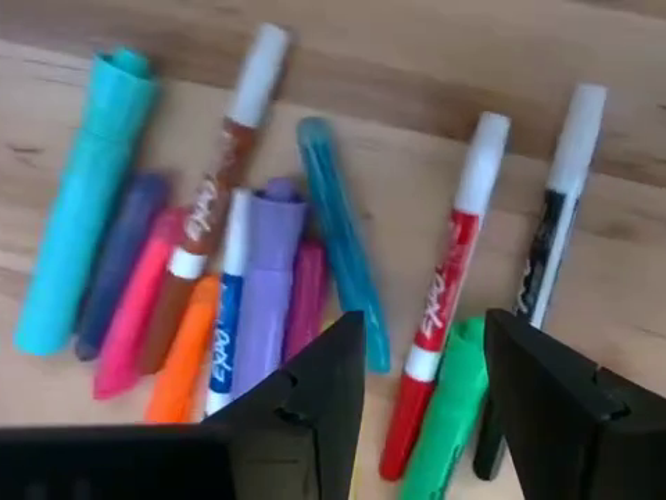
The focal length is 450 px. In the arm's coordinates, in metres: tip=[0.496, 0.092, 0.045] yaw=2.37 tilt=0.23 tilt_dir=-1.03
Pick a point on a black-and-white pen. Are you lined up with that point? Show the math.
Black-and-white pen: pixel (577, 139)
Going straight down, the gripper lands at: (448, 273)
Error right in the image ≈ 0.036 m
Error up in the image ≈ 0.042 m
Image right, in the arm's axes = (cos(yaw), sin(yaw)) = (cos(2.37), sin(2.37)) = (-0.717, 0.697)
Image up, in the arm's axes = (-sin(yaw), cos(yaw)) = (-0.697, -0.717)
Move = error right × image right + error up × image up = 0.036 × (-0.717, 0.697) + 0.042 × (-0.697, -0.717) = (-0.055, -0.005) m
New position = tip + move = (0.496, 0.092) + (-0.055, -0.005) = (0.441, 0.087) m
Distance to move = √((-0.055)² + (-0.005)²) = 0.055 m
Lined up (within 0.02 m)? 0.055 ≥ 0.02, so no
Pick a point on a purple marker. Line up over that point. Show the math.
Purple marker: pixel (278, 206)
Going straight down, the gripper lands at: (448, 273)
Error right in the image ≈ -0.053 m
Error up in the image ≈ 0.021 m
Image right, in the arm's axes = (cos(yaw), sin(yaw)) = (cos(2.37), sin(2.37)) = (-0.717, 0.697)
Image up, in the arm's axes = (-sin(yaw), cos(yaw)) = (-0.697, -0.717)
Move = error right × image right + error up × image up = -0.053 × (-0.717, 0.697) + 0.021 × (-0.697, -0.717) = (0.023, -0.052) m
New position = tip + move = (0.496, 0.092) + (0.023, -0.052) = (0.519, 0.040) m
Distance to move = √(0.023² + (-0.052)²) = 0.057 m
Lined up to begin with (within 0.02 m)? 0.057 ≥ 0.02, so no
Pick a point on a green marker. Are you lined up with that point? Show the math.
Green marker: pixel (454, 407)
Going straight down, the gripper lands at: (448, 273)
Error right in the image ≈ 0.006 m
Error up in the image ≈ -0.046 m
Image right, in the arm's axes = (cos(yaw), sin(yaw)) = (cos(2.37), sin(2.37)) = (-0.717, 0.697)
Image up, in the arm's axes = (-sin(yaw), cos(yaw)) = (-0.697, -0.717)
Move = error right × image right + error up × image up = 0.006 × (-0.717, 0.697) + (-0.046) × (-0.697, -0.717) = (0.028, 0.037) m
New position = tip + move = (0.496, 0.092) + (0.028, 0.037) = (0.524, 0.129) m
Distance to move = √(0.028² + 0.037²) = 0.046 m
Lined up (within 0.02 m)? 0.046 ≥ 0.02, so no
